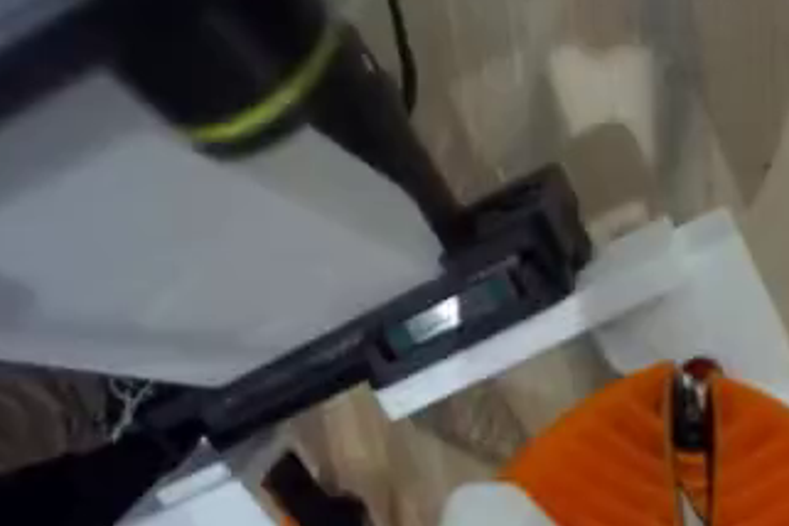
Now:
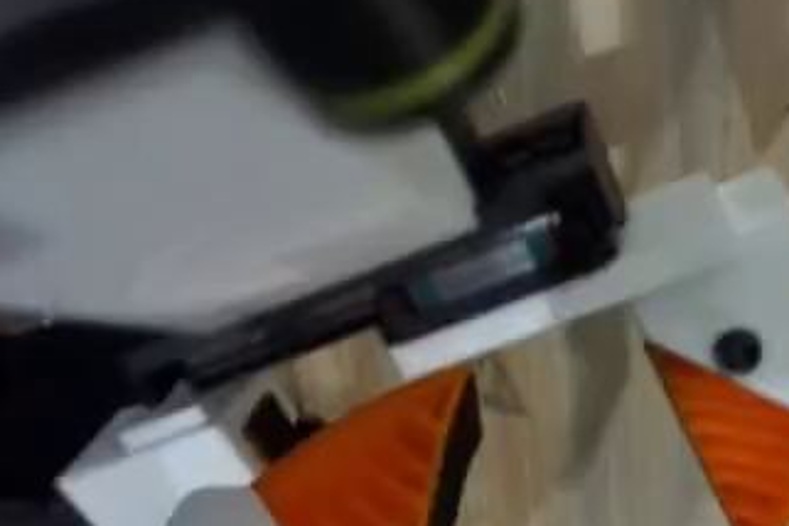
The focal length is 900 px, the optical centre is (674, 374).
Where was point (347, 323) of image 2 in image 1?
[342, 374]
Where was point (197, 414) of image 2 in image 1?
[222, 469]
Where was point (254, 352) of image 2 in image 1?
[263, 406]
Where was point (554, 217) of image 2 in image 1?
[512, 260]
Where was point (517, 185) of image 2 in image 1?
[483, 241]
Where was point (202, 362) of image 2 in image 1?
[219, 418]
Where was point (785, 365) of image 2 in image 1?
hidden
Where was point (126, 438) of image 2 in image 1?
[161, 496]
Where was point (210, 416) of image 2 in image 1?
[233, 471]
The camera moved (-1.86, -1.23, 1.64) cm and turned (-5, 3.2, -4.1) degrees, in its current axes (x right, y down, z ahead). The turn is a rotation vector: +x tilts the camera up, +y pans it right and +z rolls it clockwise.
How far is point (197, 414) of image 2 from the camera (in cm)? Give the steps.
Same point in image 1: (222, 469)
Lens distortion: small
With the camera's turn undone = (222, 469) rotated by (5, -3.2, 4.1) degrees = (156, 357)
Shift in y = 357 − 414 = -57 px
Pixels from centre = 357 − 374 = -17 px
Depth = (focal length × move down − pixels from centre × move ahead) ÷ shift = (900 × (-1.23) − (-17) × 1.64) ÷ (-57) = (-1107 − (-27.88)) ÷ (-57) = -1079.12 ÷ (-57) = 18.9 cm
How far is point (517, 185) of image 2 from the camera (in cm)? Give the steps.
Same point in image 1: (483, 241)
Lens distortion: small
With the camera's turn undone = (483, 241) rotated by (5, -3.2, 4.1) degrees = (439, 141)
Shift in x = 439 − 517 = -78 px
Pixels from centre = 439 − 674 = -235 px
Depth = (focal length × move right − pixels from centre × move ahead) ÷ shift = (900 × (-1.86) − (-235) × 1.64) ÷ (-78) = (-1674 − (-385.4)) ÷ (-78) = -1288.6 ÷ (-78) = 16.5 cm
